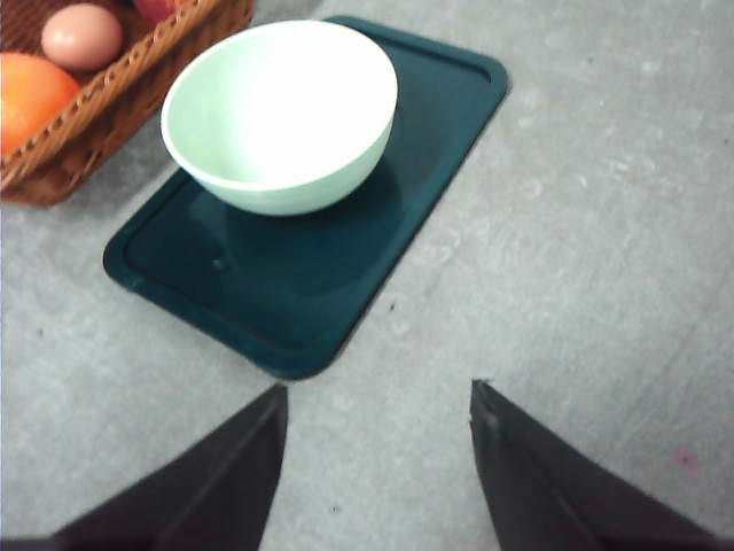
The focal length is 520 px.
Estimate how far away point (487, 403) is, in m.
0.111
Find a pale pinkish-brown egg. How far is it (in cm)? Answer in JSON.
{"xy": [83, 35], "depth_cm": 37.5}
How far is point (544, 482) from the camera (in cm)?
8.1
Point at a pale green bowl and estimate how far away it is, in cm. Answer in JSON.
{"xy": [280, 114], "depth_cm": 34.9}
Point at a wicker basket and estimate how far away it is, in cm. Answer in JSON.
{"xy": [150, 68], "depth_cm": 34.7}
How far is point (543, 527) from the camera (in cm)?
8.2
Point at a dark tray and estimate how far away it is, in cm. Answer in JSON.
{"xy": [309, 287], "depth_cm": 29.8}
